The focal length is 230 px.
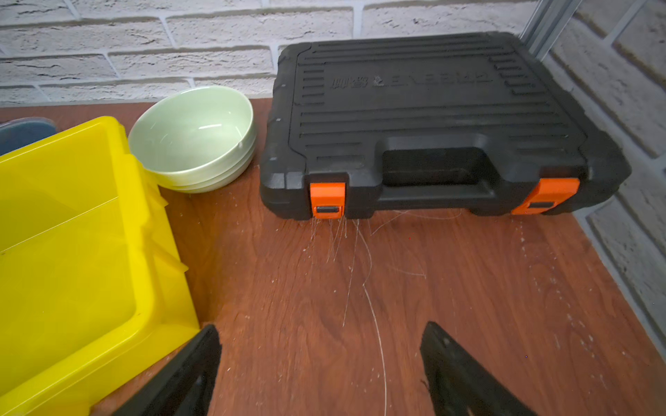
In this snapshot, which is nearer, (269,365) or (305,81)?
(269,365)

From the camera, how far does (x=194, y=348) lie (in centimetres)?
7.9

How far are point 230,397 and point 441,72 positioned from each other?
414 millimetres

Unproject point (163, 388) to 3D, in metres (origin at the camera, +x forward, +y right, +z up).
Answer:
(0.064, -0.043, -0.048)

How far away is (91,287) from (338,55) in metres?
0.41

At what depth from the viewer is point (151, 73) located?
0.44 m

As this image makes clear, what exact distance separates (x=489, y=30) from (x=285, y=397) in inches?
21.64

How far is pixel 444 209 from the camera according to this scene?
0.29 meters

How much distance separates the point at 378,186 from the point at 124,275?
0.971ft

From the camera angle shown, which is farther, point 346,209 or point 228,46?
point 228,46

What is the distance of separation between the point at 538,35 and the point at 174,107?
56.2 cm

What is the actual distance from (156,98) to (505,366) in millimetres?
661

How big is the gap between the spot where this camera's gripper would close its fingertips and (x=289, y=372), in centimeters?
15.5

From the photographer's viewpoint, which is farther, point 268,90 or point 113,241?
point 268,90

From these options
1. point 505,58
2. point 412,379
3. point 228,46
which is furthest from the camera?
point 228,46

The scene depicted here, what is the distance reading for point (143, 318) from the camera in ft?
0.49

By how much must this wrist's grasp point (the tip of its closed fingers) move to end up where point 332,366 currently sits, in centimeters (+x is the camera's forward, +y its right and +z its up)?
(12.0, 1.3, -9.0)

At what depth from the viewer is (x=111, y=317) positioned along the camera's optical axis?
241 millimetres

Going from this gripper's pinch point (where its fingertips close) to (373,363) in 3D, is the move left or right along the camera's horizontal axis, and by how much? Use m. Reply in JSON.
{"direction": "right", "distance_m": 0.050}

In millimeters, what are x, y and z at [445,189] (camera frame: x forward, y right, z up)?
(243, 132, 13)

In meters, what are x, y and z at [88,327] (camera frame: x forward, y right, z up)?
(0.237, -0.235, -0.119)

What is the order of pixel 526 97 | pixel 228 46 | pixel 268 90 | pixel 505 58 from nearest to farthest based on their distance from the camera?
pixel 526 97, pixel 505 58, pixel 228 46, pixel 268 90

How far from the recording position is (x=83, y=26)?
387 millimetres

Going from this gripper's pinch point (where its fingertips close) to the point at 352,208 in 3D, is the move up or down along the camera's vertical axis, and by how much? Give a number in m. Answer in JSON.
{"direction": "up", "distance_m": 0.045}

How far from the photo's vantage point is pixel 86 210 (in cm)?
30.7

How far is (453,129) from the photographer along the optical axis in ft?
0.82

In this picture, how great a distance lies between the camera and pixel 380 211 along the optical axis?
293 millimetres
